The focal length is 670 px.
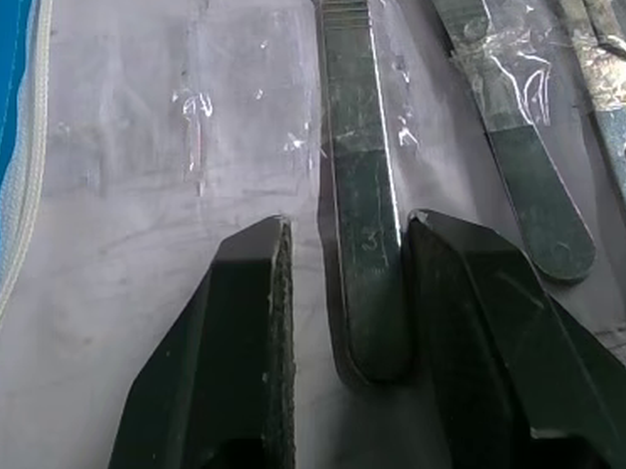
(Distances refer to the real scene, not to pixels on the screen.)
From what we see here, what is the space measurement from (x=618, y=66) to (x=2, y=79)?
0.365ft

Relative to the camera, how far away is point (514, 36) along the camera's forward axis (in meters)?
0.117

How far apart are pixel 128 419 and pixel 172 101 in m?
0.069

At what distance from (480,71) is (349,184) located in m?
0.032

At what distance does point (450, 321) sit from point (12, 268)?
7.0 centimetres

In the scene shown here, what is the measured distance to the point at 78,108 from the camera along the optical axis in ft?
0.392

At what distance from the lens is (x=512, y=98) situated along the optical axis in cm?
11.2

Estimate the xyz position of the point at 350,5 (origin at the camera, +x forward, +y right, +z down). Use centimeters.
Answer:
(12.3, 0.7, -4.4)

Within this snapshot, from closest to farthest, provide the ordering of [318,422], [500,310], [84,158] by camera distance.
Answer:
[500,310], [318,422], [84,158]

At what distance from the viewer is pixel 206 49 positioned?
0.123m

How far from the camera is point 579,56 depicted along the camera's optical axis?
0.114 meters

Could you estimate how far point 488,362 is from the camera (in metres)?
0.067

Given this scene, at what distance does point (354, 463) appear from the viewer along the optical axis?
92mm

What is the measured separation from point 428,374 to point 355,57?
0.057m

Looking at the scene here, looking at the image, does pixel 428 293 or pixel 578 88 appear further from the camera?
pixel 578 88

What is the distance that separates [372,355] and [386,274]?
1.2 centimetres

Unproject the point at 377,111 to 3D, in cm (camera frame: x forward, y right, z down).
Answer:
(11.3, 1.1, -2.1)

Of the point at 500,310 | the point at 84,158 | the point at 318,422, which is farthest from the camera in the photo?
the point at 84,158

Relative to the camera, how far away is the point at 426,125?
0.111 m

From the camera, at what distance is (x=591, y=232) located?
0.336 ft

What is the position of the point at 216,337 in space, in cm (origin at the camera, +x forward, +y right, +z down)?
(7.0, -1.0, 1.1)

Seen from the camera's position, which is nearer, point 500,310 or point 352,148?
point 500,310
